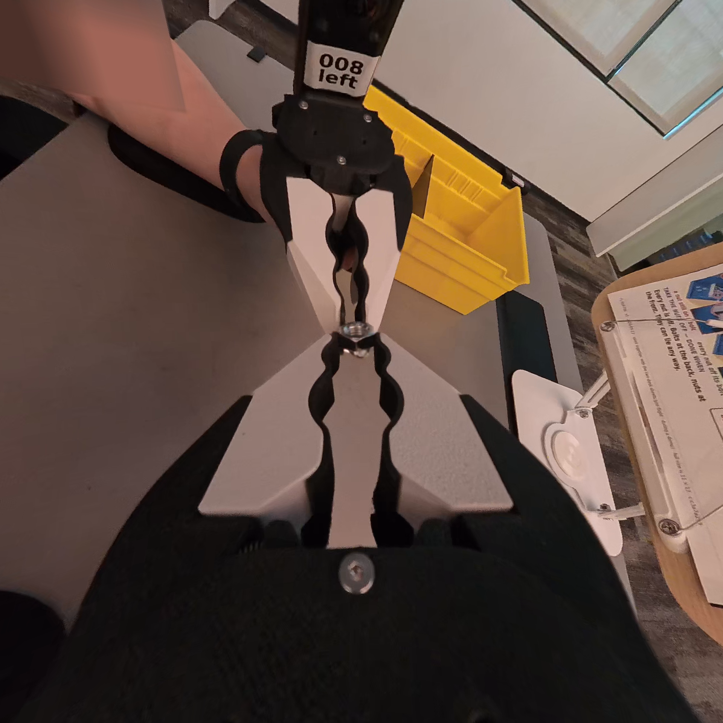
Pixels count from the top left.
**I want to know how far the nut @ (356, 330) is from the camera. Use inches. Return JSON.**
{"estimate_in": 5.7}

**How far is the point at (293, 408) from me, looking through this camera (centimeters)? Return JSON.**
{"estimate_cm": 9.0}

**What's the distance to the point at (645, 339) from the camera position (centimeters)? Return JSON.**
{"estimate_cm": 30.3}

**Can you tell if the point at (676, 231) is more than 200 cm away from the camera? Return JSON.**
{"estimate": true}

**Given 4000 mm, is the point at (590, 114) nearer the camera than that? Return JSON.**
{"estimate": true}

